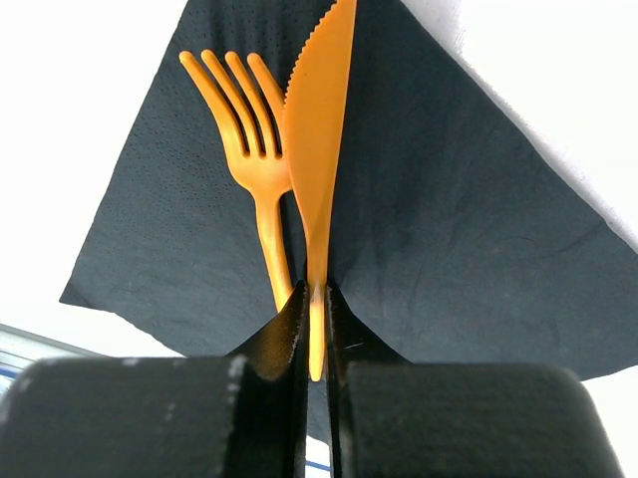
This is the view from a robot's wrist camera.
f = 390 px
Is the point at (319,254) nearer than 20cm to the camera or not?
yes
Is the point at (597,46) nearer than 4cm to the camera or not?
no
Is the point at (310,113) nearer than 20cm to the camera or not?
yes
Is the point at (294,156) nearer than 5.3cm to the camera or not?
no
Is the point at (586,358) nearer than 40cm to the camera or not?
yes
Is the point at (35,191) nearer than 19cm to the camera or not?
yes
